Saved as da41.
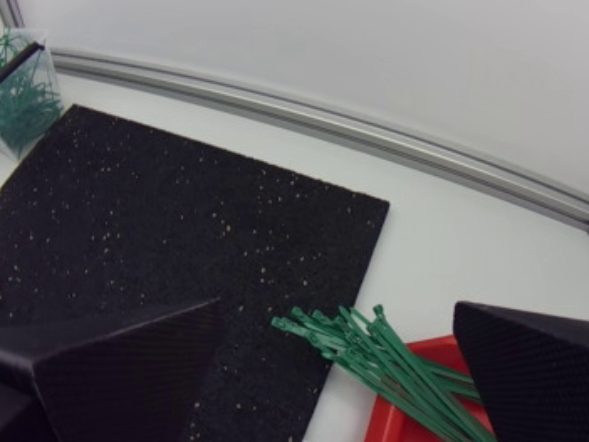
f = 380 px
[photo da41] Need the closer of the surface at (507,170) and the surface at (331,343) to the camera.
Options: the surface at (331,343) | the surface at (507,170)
the surface at (331,343)

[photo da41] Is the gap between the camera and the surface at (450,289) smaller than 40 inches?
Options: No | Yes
Yes

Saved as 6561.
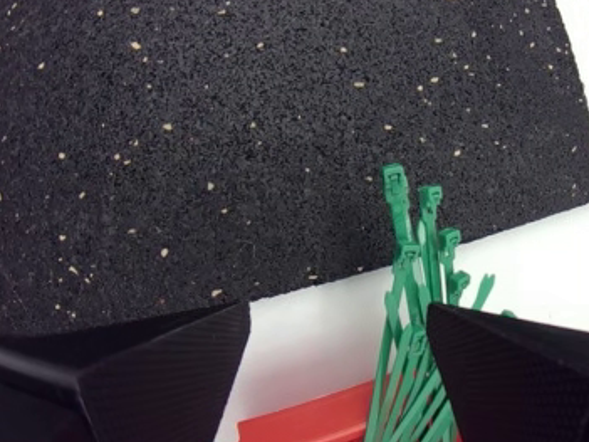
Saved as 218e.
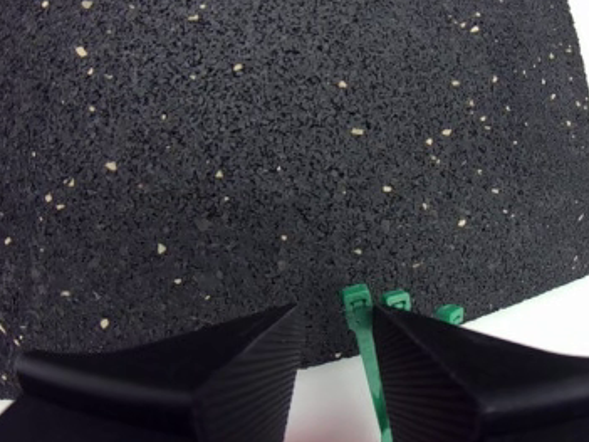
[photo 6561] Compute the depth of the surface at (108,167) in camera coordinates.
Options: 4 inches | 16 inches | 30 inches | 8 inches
8 inches

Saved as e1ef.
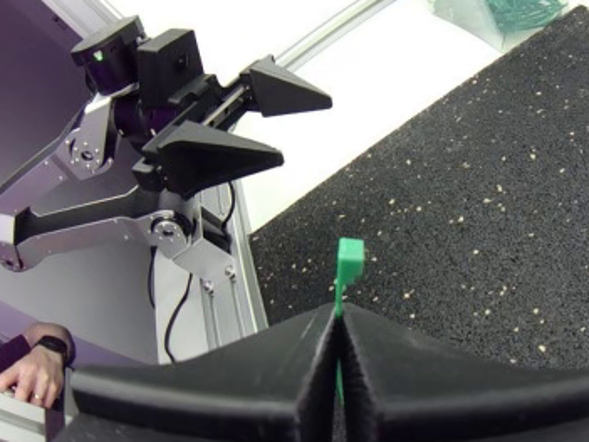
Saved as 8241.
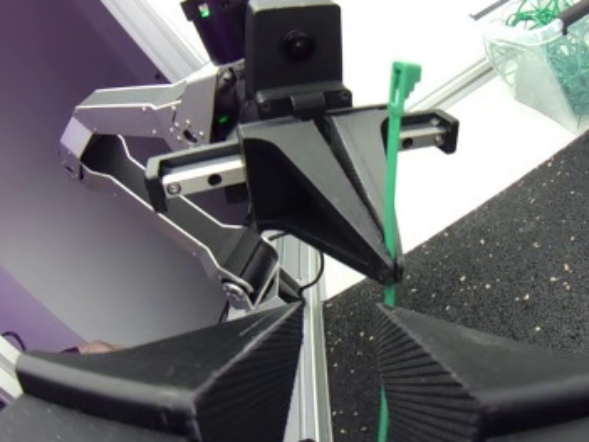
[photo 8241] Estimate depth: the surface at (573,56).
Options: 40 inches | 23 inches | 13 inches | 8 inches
13 inches

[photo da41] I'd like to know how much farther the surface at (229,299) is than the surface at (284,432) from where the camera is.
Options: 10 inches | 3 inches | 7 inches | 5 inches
3 inches

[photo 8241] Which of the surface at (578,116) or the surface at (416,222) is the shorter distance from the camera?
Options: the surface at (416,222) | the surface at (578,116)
the surface at (578,116)

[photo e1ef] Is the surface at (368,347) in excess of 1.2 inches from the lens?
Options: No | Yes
Yes

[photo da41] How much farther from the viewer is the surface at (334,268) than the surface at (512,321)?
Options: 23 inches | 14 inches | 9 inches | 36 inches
14 inches

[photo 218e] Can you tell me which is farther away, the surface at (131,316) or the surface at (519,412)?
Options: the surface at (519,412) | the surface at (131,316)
the surface at (131,316)

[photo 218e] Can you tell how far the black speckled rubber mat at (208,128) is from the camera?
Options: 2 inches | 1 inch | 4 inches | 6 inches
6 inches

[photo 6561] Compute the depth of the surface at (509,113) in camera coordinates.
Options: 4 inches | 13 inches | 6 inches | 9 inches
9 inches

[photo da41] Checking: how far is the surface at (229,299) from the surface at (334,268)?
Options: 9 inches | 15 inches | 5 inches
5 inches

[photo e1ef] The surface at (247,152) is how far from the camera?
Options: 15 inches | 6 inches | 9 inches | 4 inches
9 inches

